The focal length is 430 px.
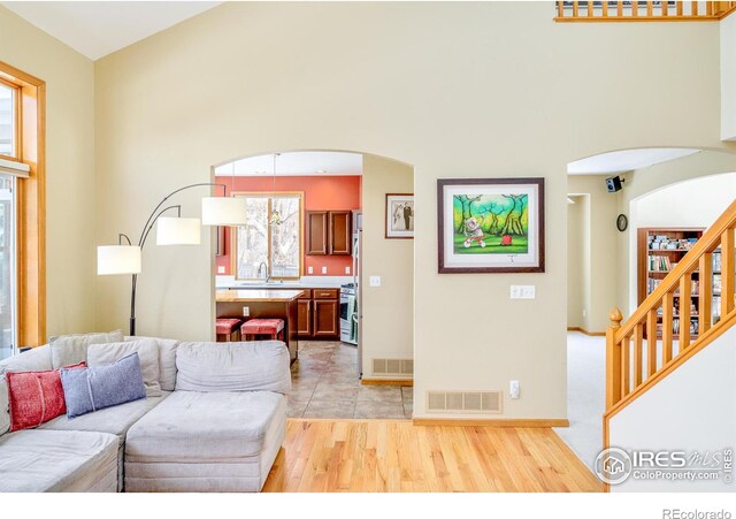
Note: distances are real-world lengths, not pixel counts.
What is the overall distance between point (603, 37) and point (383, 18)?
186cm

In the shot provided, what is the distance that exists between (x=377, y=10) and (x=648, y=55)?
7.56 feet

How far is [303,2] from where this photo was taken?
3719 mm

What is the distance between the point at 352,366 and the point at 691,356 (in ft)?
13.2

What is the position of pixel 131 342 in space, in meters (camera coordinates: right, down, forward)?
(-1.82, 0.64, 3.32)

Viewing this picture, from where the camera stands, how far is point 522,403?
145 inches

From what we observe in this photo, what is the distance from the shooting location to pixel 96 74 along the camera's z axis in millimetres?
3832

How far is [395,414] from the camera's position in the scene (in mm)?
4016

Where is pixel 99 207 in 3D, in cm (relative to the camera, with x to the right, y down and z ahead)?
(-240, -46, 386)

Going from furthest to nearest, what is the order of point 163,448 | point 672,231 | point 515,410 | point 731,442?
point 672,231, point 515,410, point 163,448, point 731,442

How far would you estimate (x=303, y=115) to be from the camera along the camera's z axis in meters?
3.72

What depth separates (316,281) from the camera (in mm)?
7812

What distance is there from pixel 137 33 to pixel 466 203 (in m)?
3.15

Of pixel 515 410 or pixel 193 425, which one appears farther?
pixel 515 410

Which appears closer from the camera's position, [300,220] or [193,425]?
[193,425]

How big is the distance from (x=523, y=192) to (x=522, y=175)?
155 mm

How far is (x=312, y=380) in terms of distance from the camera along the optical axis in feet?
16.5

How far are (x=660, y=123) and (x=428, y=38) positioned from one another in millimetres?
2084

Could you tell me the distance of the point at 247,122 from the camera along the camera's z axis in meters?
3.74

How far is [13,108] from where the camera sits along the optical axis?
10.7ft

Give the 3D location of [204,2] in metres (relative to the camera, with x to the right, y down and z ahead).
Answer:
(-1.37, -2.15, 3.62)

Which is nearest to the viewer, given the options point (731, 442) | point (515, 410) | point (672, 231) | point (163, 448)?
point (731, 442)

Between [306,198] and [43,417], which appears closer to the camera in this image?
[43,417]
